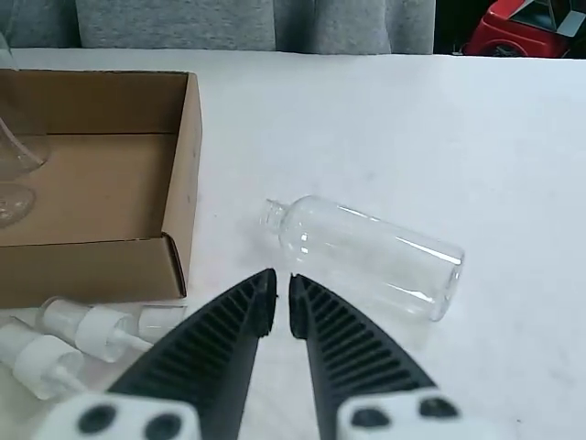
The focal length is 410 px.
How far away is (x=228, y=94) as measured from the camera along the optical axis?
0.44m

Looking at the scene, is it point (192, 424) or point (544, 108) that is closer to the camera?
point (192, 424)

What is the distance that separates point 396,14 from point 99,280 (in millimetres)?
477

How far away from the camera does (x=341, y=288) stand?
28.2 centimetres

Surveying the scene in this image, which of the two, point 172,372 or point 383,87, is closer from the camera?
point 172,372

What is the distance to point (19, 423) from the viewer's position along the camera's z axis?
0.21 m

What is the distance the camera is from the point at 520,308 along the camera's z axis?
0.28 m

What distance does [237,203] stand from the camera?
0.33 m

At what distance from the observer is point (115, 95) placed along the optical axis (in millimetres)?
349

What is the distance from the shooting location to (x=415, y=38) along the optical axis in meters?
0.56

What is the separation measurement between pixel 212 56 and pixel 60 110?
204mm

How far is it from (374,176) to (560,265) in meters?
0.16

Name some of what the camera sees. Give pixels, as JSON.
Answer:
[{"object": "bare bottle", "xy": [367, 247]}]

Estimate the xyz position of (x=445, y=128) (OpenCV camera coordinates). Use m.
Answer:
(0.150, -0.094, 0.426)

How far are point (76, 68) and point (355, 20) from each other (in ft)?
1.08

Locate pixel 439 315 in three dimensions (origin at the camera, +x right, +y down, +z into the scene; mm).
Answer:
(90, 62, 268)

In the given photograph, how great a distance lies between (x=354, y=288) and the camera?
0.926 feet

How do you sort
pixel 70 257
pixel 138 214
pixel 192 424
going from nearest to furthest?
1. pixel 192 424
2. pixel 70 257
3. pixel 138 214
